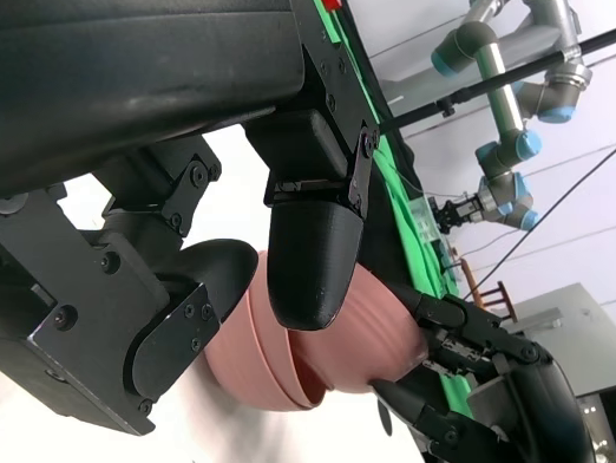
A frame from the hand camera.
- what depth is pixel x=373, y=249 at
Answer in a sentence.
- Pixel x=373, y=249 is at a depth of 1.041 meters.
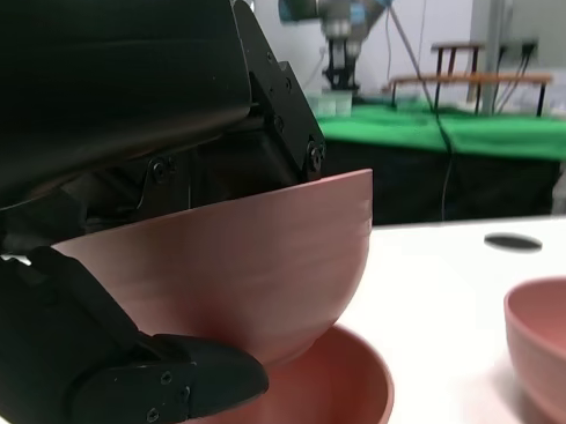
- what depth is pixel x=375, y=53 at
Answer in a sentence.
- Pixel x=375, y=53 is at a depth of 1.989 meters.
